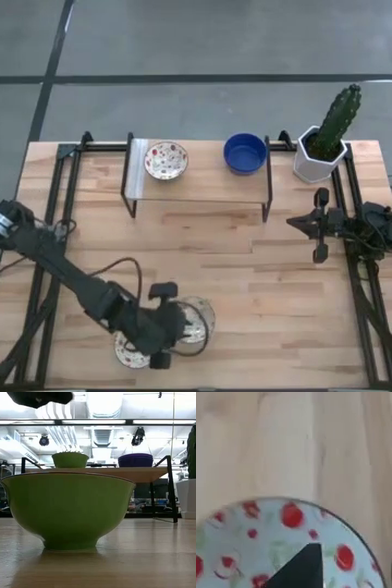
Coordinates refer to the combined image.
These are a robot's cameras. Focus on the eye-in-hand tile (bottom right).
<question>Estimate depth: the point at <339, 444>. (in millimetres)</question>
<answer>344 mm</answer>
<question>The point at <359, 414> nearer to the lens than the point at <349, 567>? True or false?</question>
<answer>false</answer>
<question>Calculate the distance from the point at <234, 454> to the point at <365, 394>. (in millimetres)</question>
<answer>155 mm</answer>
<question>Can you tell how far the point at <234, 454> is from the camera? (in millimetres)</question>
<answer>336 mm</answer>
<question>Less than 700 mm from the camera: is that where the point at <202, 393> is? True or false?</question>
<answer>true</answer>
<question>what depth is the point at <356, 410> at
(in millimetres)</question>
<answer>368 mm</answer>
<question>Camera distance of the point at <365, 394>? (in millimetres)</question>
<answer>380 mm</answer>
